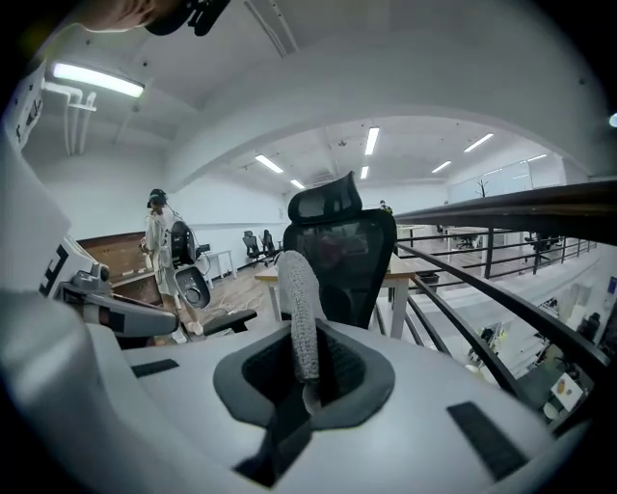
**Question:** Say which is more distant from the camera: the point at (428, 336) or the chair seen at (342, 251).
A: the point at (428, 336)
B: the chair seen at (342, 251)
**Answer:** A

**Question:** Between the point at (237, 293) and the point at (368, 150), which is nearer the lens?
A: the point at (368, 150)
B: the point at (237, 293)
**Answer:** B

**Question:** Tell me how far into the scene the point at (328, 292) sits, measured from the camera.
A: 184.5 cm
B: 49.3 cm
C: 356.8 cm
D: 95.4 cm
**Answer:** B

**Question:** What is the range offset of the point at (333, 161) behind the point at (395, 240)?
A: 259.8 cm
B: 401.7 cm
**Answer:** B

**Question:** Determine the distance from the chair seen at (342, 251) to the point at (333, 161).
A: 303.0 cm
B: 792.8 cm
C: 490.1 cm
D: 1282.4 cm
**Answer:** C

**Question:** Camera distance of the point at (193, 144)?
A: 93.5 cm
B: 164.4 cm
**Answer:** B

